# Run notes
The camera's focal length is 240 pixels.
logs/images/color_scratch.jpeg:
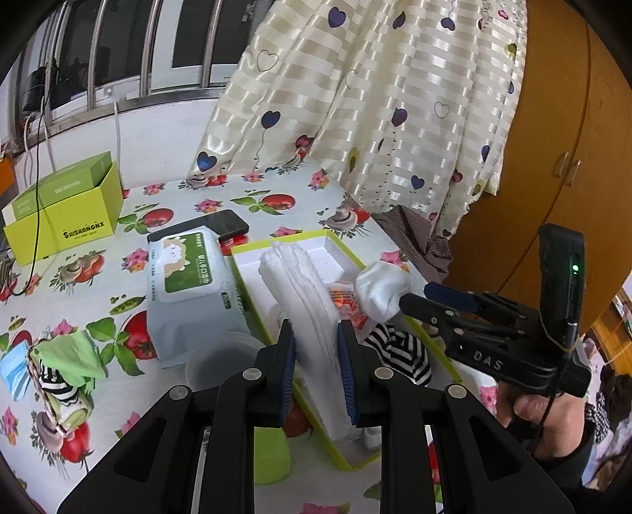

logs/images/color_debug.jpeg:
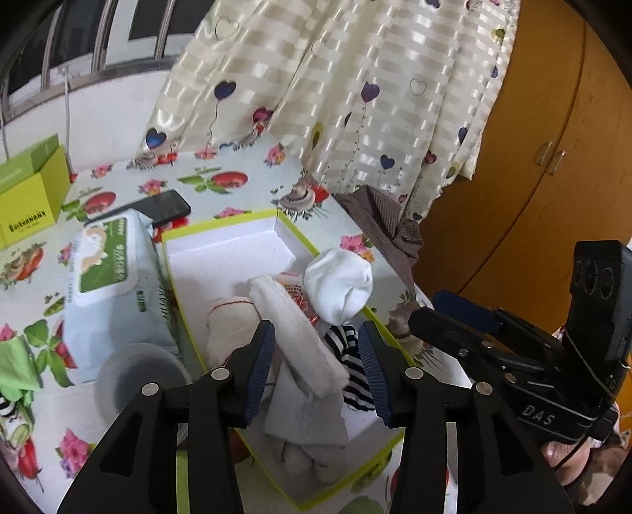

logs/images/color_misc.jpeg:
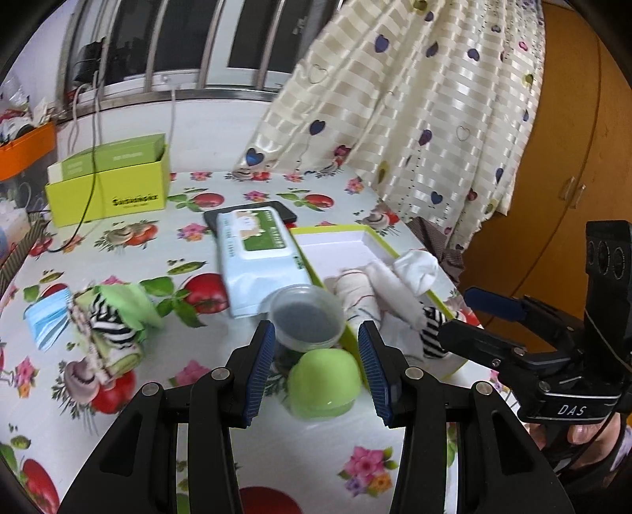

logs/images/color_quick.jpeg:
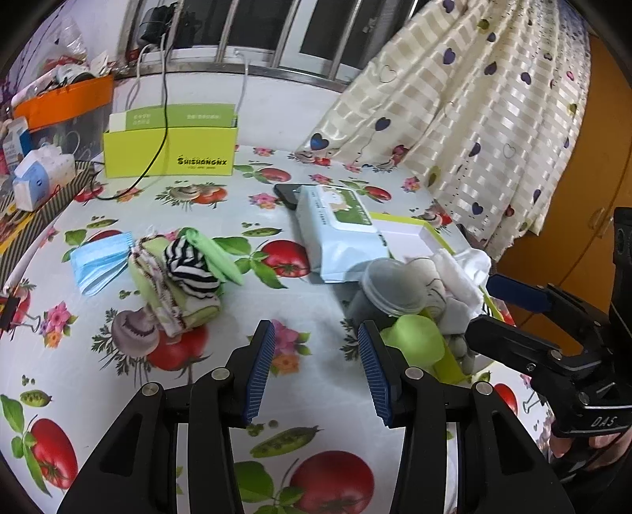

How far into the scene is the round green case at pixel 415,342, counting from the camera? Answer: about 17.6 cm
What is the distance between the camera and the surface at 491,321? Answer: about 8.9 cm
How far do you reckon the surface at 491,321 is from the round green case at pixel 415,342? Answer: about 9.4 cm
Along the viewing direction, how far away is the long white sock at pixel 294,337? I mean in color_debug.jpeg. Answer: about 15.6 cm
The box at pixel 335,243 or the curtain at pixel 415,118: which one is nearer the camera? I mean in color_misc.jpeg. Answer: the box
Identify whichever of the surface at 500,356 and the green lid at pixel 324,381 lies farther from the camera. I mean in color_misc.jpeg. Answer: the green lid at pixel 324,381
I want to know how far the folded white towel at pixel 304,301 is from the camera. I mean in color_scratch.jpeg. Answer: about 11.2 cm
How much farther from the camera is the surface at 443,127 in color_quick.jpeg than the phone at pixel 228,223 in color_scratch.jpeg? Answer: 17.6 cm
